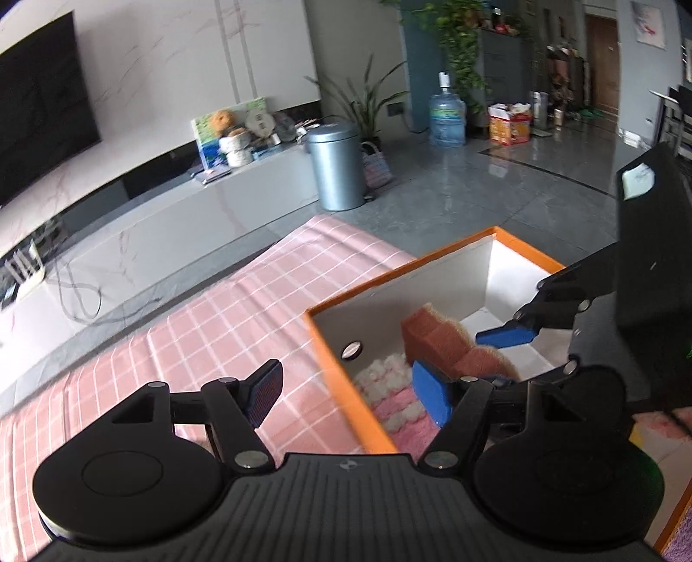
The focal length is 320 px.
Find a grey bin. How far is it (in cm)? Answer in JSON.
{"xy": [332, 145], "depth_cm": 132.0}
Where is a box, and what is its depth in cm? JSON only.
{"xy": [508, 129], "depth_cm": 204.2}
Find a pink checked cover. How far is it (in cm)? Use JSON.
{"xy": [246, 320], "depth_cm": 40.3}
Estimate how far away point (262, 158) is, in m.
1.41
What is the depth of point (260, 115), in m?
1.43
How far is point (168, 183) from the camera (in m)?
1.36
